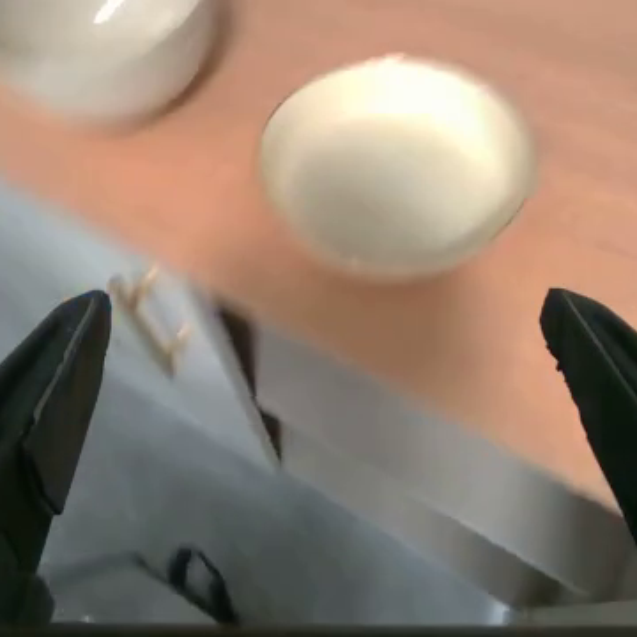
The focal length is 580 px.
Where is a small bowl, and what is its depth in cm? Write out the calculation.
Position in the image: (399, 147)
Endpoints: (303, 240), (488, 87)
Apparent size = sqrt((488 - 303)^2 + (240 - 87)^2) = 240 px
Physical size: about 13.7 cm
Depth = focal length * physical size / apparent size = 580 * 13.7 / 240 = 33.1 cm
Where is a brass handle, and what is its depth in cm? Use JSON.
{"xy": [131, 298], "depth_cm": 44.2}
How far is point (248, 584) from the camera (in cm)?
93.6
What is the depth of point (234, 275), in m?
0.322
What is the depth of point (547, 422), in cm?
26.3
